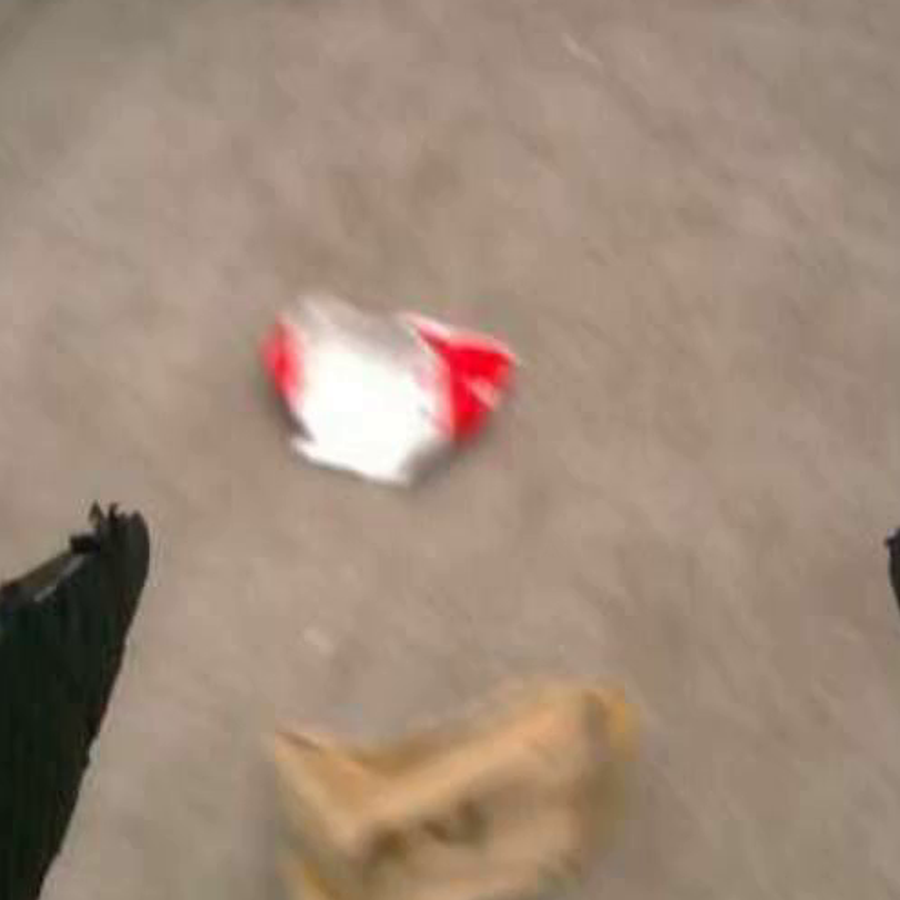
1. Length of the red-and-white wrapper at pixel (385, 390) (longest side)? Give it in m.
0.152 m
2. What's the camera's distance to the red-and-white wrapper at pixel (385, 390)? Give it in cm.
57.3 cm
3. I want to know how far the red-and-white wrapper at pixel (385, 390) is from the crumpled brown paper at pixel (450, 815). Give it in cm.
24.6 cm
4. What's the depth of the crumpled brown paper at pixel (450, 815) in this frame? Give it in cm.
39.5 cm
